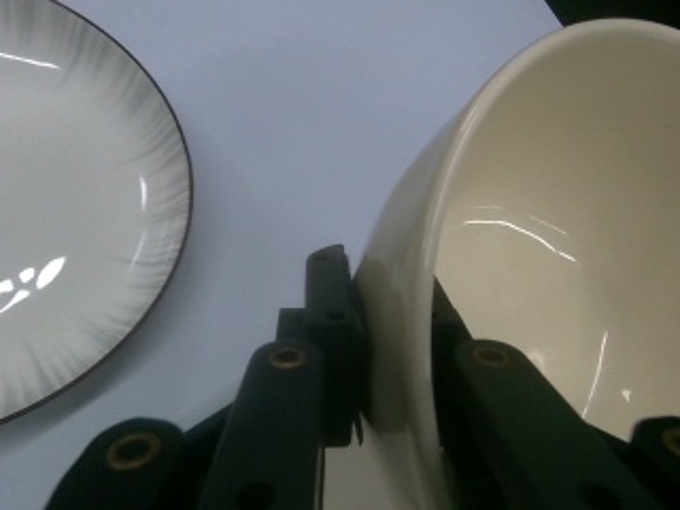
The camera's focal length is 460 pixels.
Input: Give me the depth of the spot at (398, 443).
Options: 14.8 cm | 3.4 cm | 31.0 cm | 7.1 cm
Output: 7.1 cm
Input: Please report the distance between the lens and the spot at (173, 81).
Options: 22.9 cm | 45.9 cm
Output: 22.9 cm
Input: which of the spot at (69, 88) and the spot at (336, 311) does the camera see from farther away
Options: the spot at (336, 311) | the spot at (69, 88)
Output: the spot at (69, 88)
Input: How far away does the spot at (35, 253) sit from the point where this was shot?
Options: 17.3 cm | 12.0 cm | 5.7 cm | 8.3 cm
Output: 17.3 cm
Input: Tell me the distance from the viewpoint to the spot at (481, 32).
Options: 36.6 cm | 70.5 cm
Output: 36.6 cm
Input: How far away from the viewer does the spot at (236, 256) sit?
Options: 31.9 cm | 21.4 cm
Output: 21.4 cm
